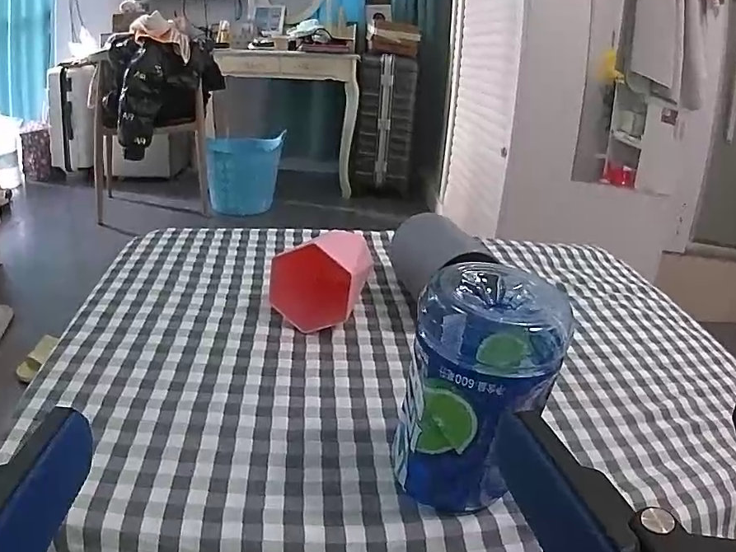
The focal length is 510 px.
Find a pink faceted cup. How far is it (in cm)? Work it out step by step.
Pixel: (316, 284)
Opposite edges: (304, 242), (341, 325)
Size in the image = √((341 - 304)² + (325 - 242)²) = 91 px
Real size ≈ 6.5 cm
Distance = focal length · real size / size in the image = 510 · 6.5 / 91 = 36.4 cm
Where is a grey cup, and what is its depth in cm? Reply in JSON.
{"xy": [432, 247], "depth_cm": 38.2}
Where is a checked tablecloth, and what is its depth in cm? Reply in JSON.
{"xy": [246, 432], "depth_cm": 27.5}
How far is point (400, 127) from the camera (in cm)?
233.8
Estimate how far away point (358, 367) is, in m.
0.340
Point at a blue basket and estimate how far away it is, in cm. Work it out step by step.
Pixel: (242, 173)
Opposite edges: (207, 173), (278, 173)
Size in the image = 278 - 207 = 71 px
Real size ≈ 30.3 cm
Distance = focal length · real size / size in the image = 510 · 30.3 / 71 = 217.6 cm
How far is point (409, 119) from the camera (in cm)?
230.7
